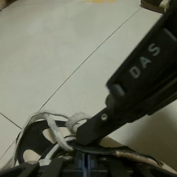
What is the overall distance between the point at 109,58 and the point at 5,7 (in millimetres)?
1031

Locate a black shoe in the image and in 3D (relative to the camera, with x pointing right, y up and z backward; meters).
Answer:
[34,143], at (-0.062, -0.061, -0.169)

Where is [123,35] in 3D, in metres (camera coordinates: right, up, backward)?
(0.090, 0.140, -0.403)

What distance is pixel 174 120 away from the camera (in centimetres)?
21.8

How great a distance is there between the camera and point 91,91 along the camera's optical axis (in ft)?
0.910

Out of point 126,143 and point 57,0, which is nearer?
point 126,143

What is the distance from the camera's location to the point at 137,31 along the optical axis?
41.6 centimetres

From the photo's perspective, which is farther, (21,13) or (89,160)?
(21,13)

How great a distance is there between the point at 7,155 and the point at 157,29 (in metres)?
0.246

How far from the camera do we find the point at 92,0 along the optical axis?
0.672 meters

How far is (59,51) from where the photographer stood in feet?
1.247

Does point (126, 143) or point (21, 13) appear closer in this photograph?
point (126, 143)

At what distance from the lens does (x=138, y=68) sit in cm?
7.9

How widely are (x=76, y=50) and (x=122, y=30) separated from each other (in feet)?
0.499

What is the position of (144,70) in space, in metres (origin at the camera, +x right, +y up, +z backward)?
(0.027, 0.009, -0.076)

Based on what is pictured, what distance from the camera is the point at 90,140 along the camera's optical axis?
0.418 feet

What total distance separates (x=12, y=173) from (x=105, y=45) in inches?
13.74

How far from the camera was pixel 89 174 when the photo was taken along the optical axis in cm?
9.7
